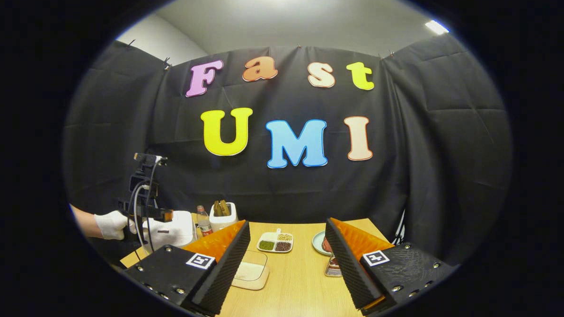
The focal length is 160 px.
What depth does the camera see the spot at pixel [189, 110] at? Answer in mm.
838 millimeters
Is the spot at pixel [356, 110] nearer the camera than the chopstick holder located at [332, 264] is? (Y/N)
N
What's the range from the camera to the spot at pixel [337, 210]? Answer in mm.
835 millimeters
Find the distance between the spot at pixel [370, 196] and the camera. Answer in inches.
31.7 inches
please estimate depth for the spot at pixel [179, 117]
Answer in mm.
839 millimeters
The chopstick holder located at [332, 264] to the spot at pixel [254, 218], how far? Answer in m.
0.606 meters
